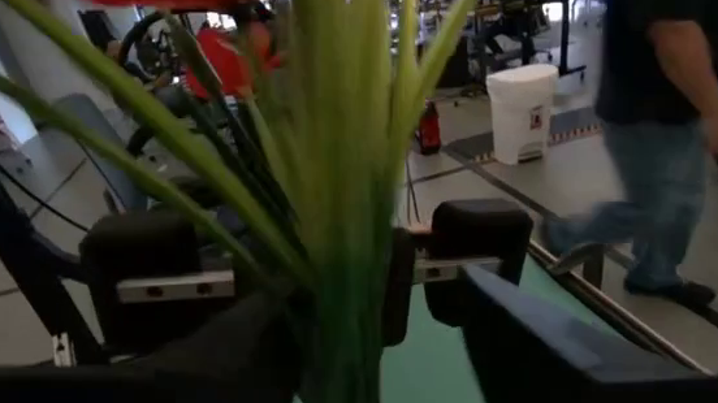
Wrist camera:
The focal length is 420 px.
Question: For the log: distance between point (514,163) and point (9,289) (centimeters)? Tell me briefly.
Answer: Between point (514,163) and point (9,289), the distance is 351 cm.

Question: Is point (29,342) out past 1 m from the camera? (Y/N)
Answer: Y

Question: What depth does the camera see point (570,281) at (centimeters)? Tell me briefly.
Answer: Along the camera's viewing axis, point (570,281) is 65 cm out.

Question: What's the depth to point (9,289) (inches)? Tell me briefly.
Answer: Relative to the camera, point (9,289) sits at a depth of 104 in.

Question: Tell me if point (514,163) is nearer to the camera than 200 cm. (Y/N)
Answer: N

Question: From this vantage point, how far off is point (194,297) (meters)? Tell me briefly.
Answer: Point (194,297) sits 0.17 m from the camera.

